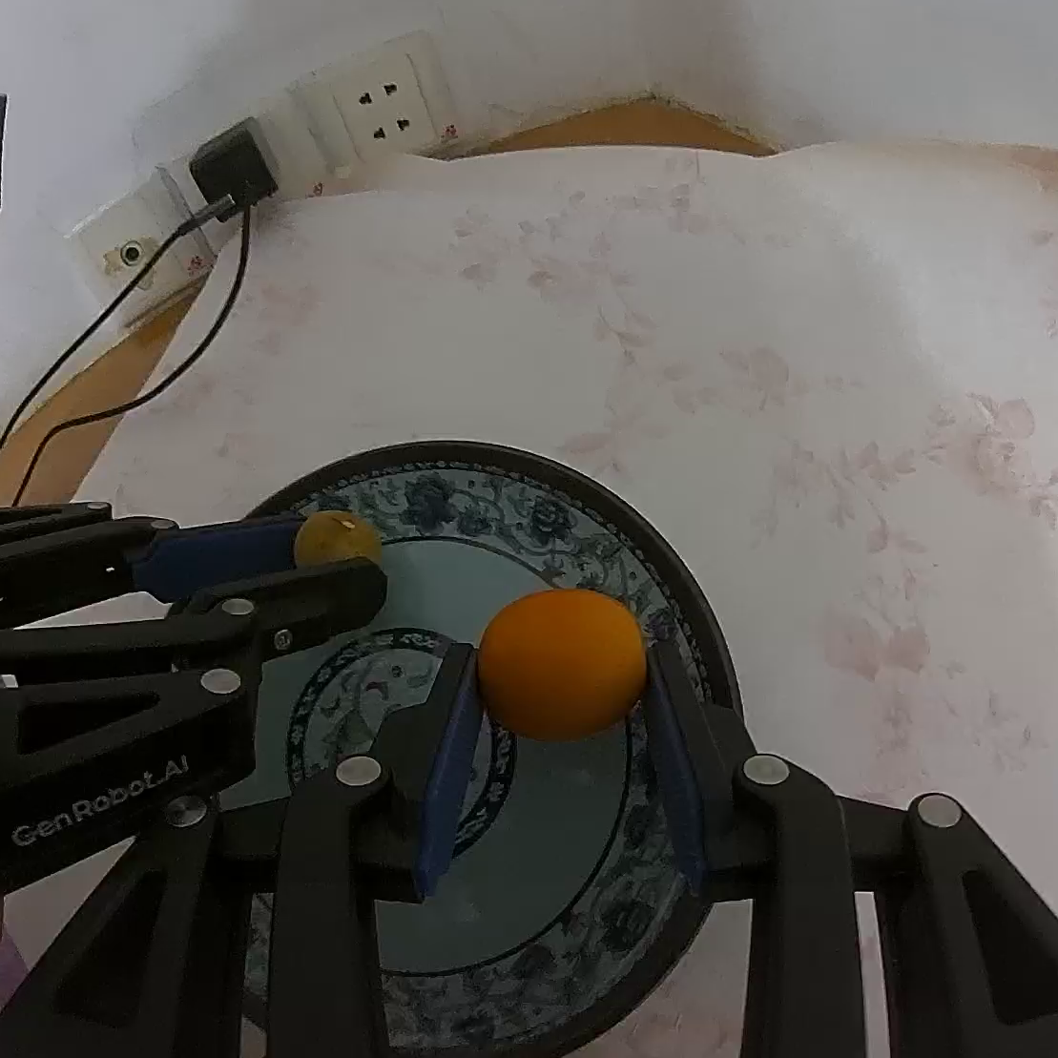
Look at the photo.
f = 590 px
Q1. From the camera's viewpoint, should the orange @ x=562, y=658 be moved left or right to close the sideways gap to the small yellow fruit @ x=334, y=533?
A1. left

Q2. For someone facing the camera, would it be right to tell them the orange @ x=562, y=658 is on their left compared to the small yellow fruit @ x=334, y=533?
A2. yes

